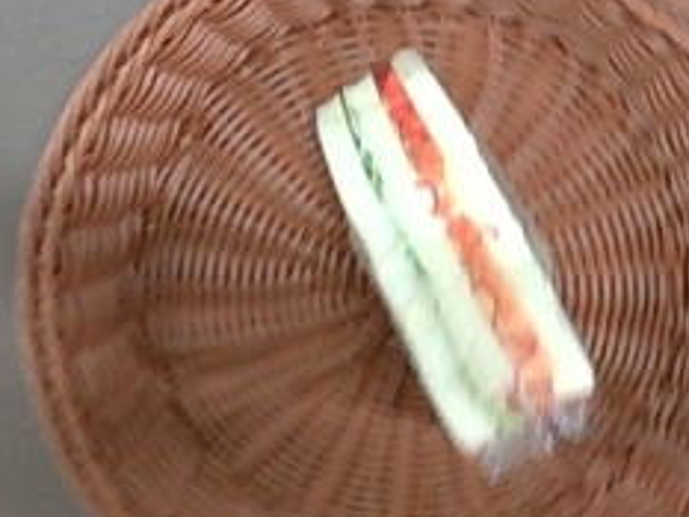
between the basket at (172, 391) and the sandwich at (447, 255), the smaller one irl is the sandwich.
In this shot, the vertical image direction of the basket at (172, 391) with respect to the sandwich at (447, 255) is down.
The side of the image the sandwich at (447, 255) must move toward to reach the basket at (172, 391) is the left.
